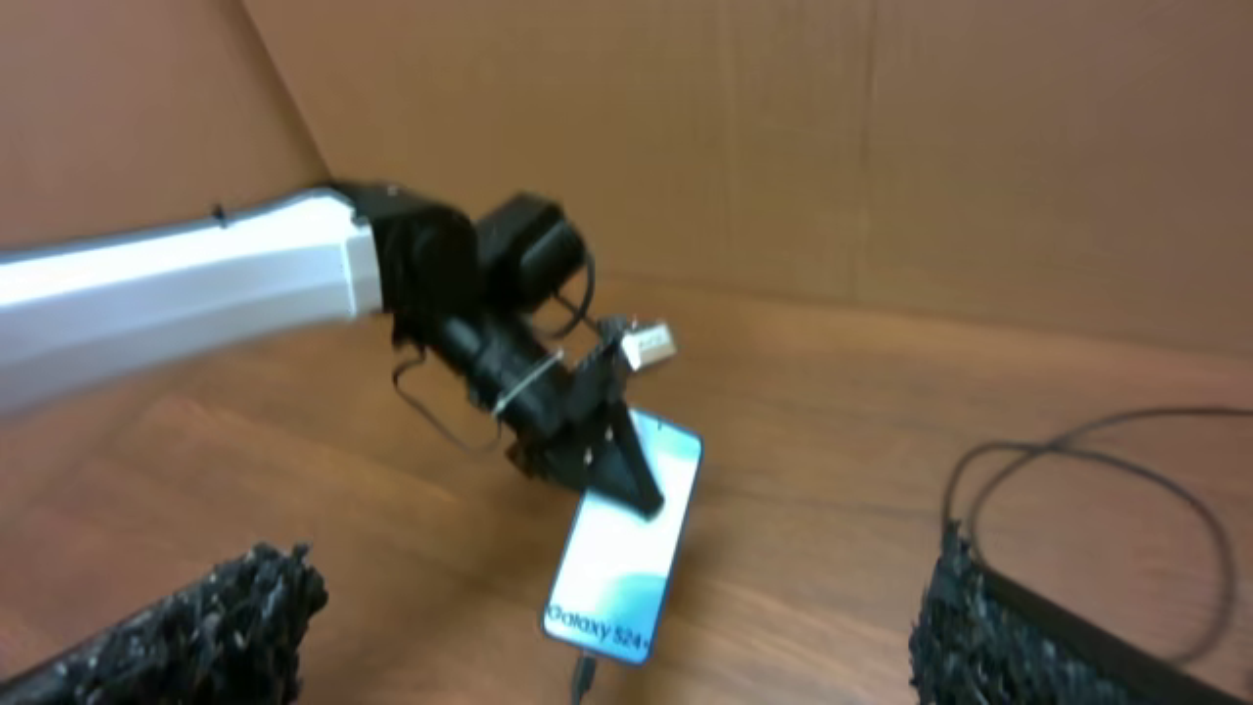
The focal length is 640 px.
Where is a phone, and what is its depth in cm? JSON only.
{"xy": [602, 613], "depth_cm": 40.2}
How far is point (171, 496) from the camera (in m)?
0.73
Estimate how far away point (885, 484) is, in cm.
56.5
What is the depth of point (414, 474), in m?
0.68
